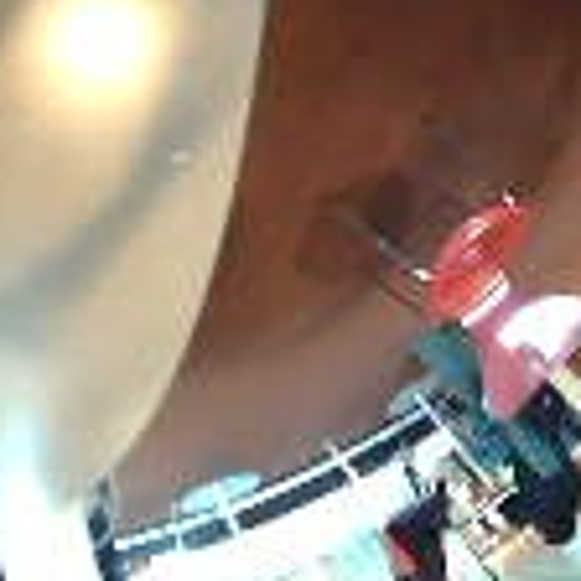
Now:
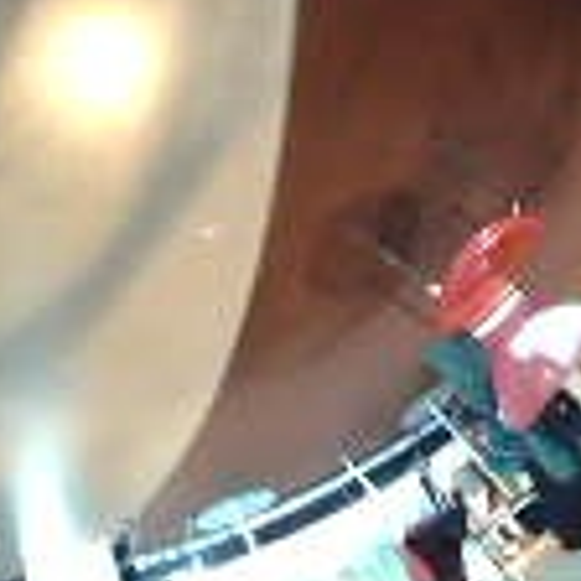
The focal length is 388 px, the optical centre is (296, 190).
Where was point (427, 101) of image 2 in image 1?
[424, 89]
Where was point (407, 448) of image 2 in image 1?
[391, 436]
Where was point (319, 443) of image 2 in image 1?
[304, 427]
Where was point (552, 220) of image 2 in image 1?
[544, 213]
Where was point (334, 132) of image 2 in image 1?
[329, 116]
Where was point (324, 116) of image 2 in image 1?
[319, 100]
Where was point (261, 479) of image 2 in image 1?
[246, 463]
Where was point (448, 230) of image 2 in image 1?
[440, 218]
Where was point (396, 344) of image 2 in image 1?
[384, 331]
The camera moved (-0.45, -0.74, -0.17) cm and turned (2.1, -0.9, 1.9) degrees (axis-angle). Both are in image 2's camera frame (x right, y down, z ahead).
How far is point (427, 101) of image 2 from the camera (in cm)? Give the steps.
Same point in image 1: (424, 89)
Lens distortion: small
Without the rotation = (424, 89) rotated by (-2.1, 0.9, -1.9) degrees = (426, 99)
Disparity in y = 99 - 101 = -2 px, too small to triangulate
Depth by eye: about 119.1 cm
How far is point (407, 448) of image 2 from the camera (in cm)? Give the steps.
Same point in image 1: (391, 436)
Lens distortion: too large to triangulate
Depth by eye: about 291.2 cm
